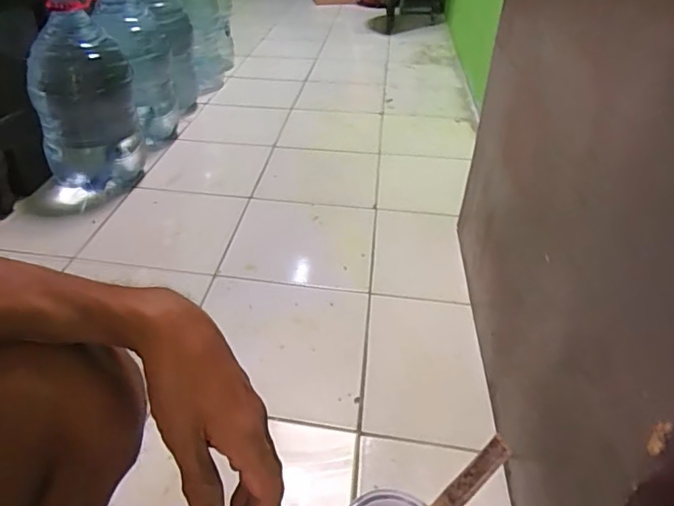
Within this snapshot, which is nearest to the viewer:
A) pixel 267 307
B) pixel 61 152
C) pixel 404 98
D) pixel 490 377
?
pixel 490 377

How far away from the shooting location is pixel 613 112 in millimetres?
488

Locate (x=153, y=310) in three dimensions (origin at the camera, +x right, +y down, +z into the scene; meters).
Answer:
(-0.110, 0.034, 0.304)

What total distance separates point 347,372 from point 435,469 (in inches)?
7.72

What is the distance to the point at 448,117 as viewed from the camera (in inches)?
67.99

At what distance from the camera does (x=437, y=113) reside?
176.2 cm

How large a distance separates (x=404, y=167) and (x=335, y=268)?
54.1 centimetres

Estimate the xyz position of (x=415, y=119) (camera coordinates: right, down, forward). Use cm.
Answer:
(25.5, -44.2, 174.3)

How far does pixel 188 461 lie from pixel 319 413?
1.645 ft

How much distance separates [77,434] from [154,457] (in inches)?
16.54

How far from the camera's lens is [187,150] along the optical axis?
1.59 meters

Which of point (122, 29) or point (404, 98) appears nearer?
point (122, 29)

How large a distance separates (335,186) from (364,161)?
0.18 m

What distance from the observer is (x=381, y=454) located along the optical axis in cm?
74.7

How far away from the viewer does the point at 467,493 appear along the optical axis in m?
0.53

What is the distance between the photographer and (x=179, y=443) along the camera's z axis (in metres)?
0.30

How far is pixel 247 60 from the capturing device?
228.3cm

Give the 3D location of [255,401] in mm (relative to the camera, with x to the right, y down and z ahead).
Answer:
(-52, 93, 329)

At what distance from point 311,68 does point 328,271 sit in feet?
4.45

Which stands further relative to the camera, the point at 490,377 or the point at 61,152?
the point at 61,152

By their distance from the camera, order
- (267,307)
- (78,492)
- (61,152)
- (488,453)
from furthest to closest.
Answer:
1. (61,152)
2. (267,307)
3. (488,453)
4. (78,492)

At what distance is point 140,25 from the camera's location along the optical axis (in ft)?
4.74
